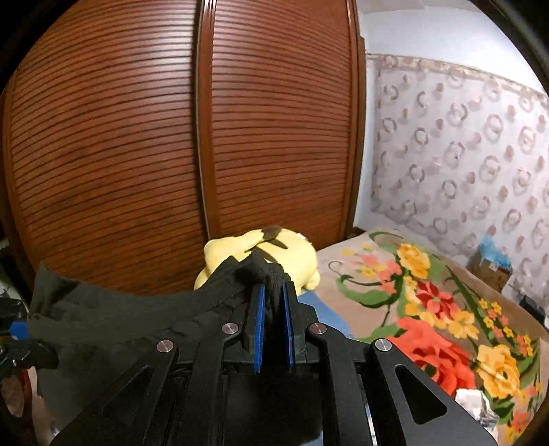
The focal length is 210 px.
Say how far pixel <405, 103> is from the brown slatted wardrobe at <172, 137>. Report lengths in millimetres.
1538mm
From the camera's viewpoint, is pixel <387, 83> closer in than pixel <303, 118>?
Nope
